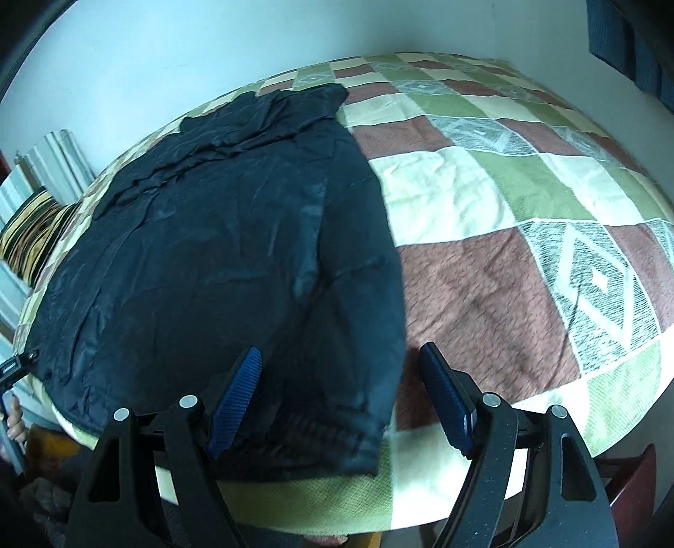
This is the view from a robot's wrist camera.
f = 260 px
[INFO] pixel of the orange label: not in the image
[INFO] point (348, 203) depth from viewpoint: 170 mm
[INFO] the bedspread @ (527, 253) camera distance: 134 mm
[INFO] Euclidean distance point (224, 81) to point (552, 189): 956 mm
[INFO] camera depth of the jacket @ (202, 253): 177 mm
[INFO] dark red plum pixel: no dark red plum in view
